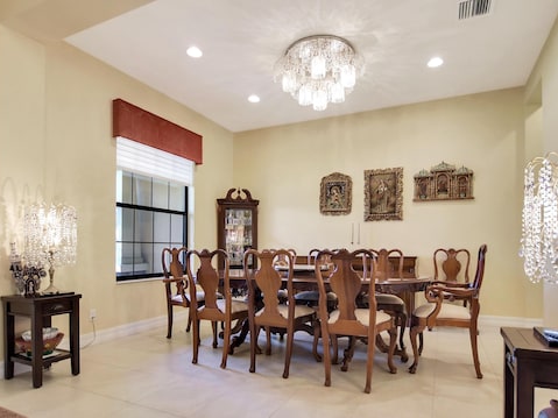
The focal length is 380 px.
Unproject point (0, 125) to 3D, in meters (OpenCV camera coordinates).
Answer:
(-2.26, -0.68, 3.14)

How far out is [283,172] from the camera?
6.39 m

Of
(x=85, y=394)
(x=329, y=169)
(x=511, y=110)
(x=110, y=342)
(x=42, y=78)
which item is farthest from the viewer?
(x=329, y=169)

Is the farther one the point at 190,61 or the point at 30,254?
the point at 190,61

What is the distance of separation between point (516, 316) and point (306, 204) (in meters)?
3.30

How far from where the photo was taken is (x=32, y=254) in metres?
3.15

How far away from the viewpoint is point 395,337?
123 inches

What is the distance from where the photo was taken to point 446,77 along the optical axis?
4602 millimetres

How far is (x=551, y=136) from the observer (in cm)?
347

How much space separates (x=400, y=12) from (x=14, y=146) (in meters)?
3.49

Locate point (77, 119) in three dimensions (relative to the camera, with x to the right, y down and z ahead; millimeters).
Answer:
(-2102, -937, 4017)

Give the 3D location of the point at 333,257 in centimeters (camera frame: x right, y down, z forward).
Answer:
(41, 36, 278)

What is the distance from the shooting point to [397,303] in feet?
11.0

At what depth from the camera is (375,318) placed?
2810 millimetres

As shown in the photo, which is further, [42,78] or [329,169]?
[329,169]

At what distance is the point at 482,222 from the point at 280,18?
3.71 metres

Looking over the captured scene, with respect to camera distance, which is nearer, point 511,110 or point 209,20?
point 209,20

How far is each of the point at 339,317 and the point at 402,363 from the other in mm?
926

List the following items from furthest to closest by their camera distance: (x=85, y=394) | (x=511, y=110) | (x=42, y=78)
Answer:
(x=511, y=110) > (x=42, y=78) > (x=85, y=394)

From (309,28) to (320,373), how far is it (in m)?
3.08

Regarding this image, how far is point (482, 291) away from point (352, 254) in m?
3.26

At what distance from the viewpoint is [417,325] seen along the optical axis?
3099mm

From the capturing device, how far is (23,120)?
10.9 feet
